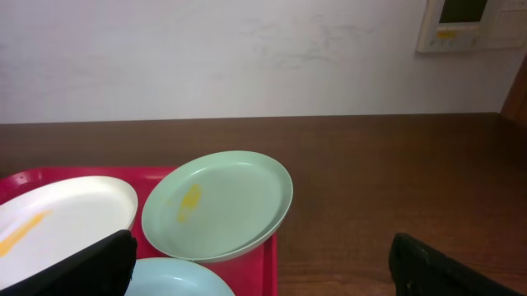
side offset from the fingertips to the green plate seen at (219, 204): left: 5.6 cm
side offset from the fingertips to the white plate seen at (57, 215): left: 26.9 cm
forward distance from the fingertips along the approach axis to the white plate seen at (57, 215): 20.4 cm
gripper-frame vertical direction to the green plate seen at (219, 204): down
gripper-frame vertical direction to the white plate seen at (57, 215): down
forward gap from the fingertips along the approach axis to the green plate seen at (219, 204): 21.4 cm
